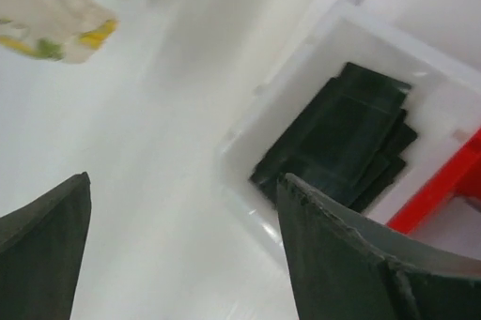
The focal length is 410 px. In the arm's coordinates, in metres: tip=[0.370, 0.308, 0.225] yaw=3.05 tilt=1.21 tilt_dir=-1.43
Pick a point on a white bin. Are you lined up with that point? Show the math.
White bin: pixel (456, 97)
Going straight down, the gripper lands at: (320, 215)
Error right in the picture: about 0.101 m
Error up in the picture: about 0.067 m
Picture right, in the arm's axes = (cos(yaw), sin(yaw)) = (cos(3.05), sin(3.05)) = (-0.996, 0.091)
Picture up, in the arm's axes = (-sin(yaw), cos(yaw)) = (-0.091, -0.996)
Move = error right * picture right + error up * picture up = 0.101 * (-0.996, 0.091) + 0.067 * (-0.091, -0.996) = (-0.107, -0.058) m
Target = tip + move = (0.370, 0.308) + (-0.107, -0.058) = (0.263, 0.250) m
Length of the move = sqrt((-0.107)^2 + (-0.058)^2) = 0.122 m
Lined up (within 0.02 m)? 0.122 >= 0.02, so no
